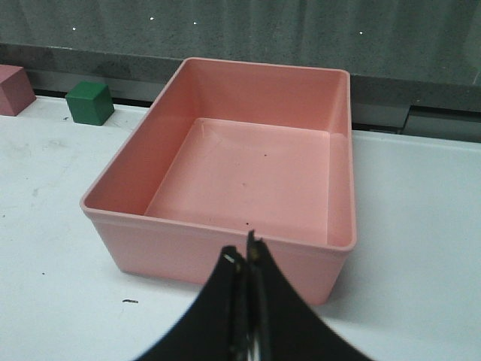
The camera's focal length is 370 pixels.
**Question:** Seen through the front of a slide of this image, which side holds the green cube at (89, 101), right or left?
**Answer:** left

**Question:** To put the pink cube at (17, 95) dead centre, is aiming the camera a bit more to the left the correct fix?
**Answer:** yes

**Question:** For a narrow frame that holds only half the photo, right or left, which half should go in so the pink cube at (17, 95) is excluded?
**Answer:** right

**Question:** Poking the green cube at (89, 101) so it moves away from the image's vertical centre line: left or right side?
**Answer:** right

